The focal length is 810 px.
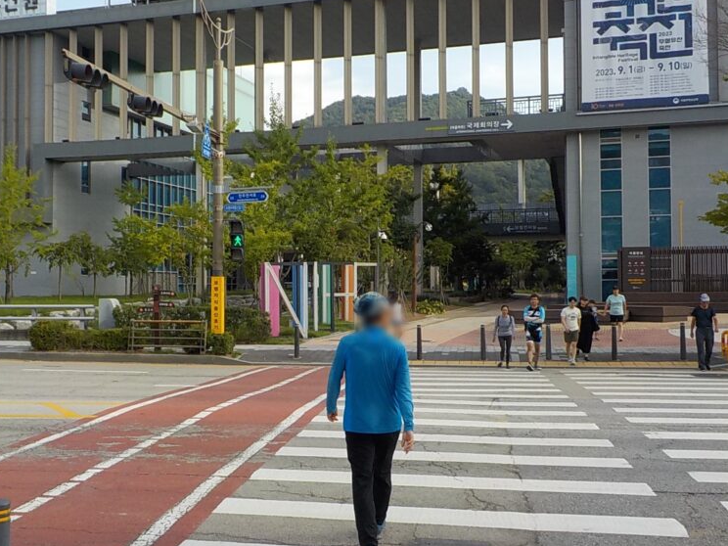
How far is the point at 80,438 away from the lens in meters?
10.2

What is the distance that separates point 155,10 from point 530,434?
44.0 metres

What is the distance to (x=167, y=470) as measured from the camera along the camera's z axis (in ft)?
27.7

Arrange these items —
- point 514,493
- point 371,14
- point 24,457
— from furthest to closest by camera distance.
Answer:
point 371,14, point 24,457, point 514,493

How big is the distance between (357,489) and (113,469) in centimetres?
397

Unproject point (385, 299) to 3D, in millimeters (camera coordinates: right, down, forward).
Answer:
(149, 195, 5879)

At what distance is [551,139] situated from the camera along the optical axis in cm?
4642

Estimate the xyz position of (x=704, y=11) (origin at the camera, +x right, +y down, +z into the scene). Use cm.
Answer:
(1635, -1262, 4015)

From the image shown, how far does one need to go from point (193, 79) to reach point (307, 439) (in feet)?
191

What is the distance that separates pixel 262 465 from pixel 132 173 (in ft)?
173

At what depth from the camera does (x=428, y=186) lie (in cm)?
6513

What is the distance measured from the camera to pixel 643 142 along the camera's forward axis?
41911 millimetres

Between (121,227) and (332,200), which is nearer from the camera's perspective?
(332,200)

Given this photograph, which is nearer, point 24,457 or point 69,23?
point 24,457

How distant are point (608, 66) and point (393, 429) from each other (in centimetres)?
3924

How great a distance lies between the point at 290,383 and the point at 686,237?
30.8 m

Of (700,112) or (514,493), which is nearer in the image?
(514,493)

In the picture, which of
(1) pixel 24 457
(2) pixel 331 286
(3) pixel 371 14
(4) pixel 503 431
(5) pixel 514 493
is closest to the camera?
(5) pixel 514 493

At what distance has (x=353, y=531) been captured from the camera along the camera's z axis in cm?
644

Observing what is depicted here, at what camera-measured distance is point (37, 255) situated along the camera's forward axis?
50486 mm

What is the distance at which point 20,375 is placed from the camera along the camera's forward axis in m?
17.9

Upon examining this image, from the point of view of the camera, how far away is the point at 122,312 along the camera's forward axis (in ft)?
79.1

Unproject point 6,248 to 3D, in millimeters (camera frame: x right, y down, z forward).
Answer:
(-17915, -1249, 39579)
